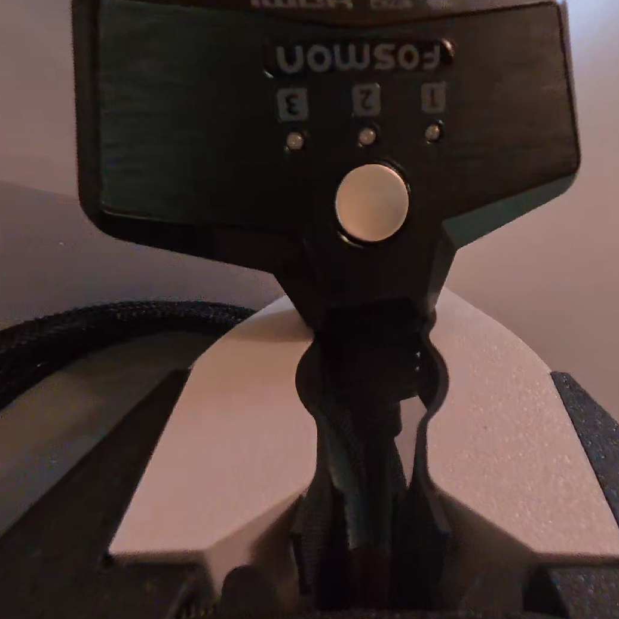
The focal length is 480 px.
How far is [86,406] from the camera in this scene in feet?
0.413

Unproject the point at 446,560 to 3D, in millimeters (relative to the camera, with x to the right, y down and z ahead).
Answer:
(23, 40, 73)

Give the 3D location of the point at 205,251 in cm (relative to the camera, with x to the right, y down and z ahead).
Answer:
(-1.6, -1.0, 8.4)

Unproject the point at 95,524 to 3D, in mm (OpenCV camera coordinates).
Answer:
(-28, 30, 71)

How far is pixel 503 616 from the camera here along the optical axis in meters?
0.050

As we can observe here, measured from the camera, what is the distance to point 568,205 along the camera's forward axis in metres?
0.218

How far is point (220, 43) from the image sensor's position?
75 millimetres

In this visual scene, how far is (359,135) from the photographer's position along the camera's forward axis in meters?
0.077

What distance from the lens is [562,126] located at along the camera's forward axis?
3.03 inches

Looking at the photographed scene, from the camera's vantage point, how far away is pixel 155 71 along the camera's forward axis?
0.247 feet

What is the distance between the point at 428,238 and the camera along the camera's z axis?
8.2 centimetres

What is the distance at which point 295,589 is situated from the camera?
0.411 ft
